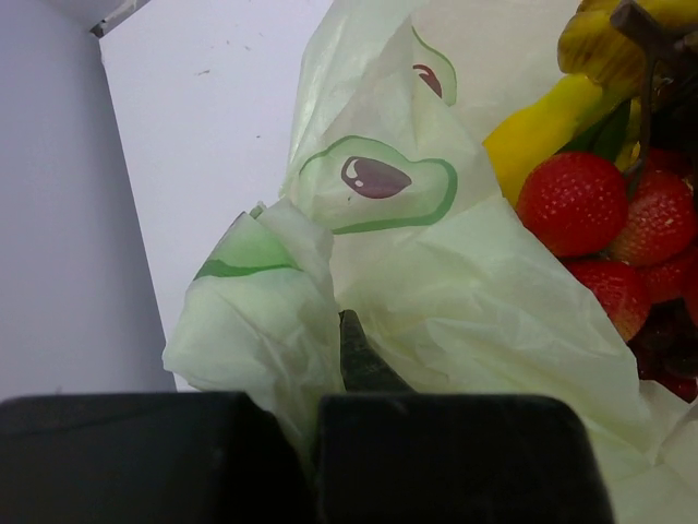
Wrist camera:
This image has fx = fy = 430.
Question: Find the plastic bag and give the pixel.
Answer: (436, 284)

